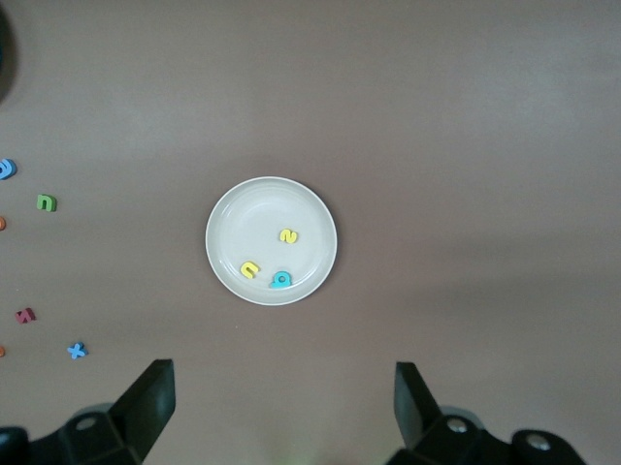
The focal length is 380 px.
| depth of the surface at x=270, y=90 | 0.55 meters |
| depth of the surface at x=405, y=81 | 0.54 meters |
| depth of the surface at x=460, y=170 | 0.56 meters |
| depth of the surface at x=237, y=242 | 0.59 meters |
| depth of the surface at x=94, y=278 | 0.61 meters |
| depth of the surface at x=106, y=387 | 0.65 meters |
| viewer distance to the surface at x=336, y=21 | 0.53 meters |
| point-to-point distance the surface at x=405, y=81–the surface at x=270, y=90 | 0.20 meters |
